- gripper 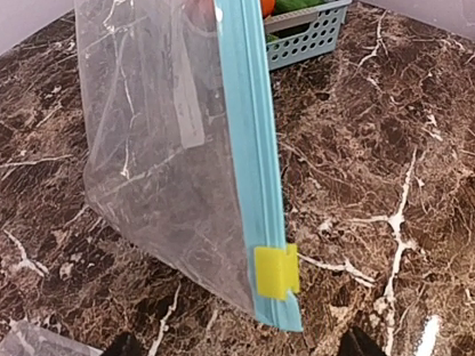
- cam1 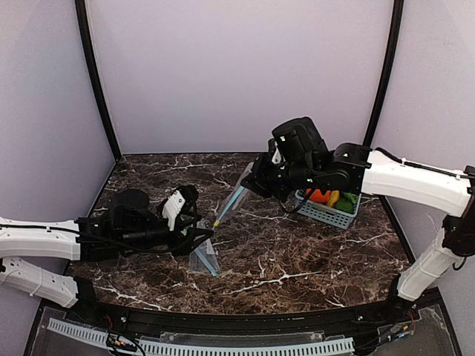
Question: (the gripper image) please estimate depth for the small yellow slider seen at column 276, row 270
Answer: 9.8cm

